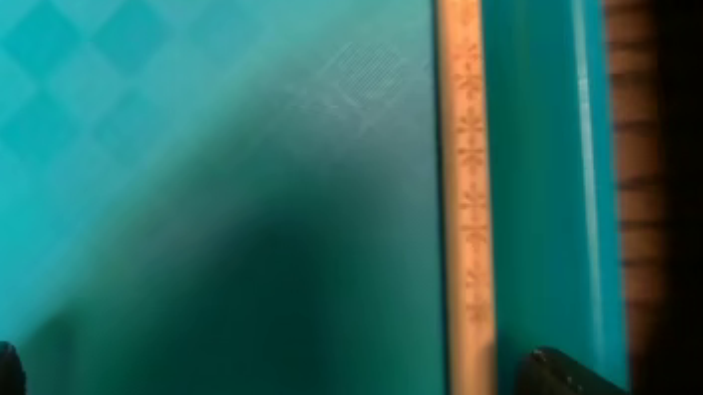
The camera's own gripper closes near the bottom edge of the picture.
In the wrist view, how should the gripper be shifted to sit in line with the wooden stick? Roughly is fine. 3 centimetres right and 3 centimetres up
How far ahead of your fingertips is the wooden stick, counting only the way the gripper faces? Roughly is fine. Around 3 centimetres
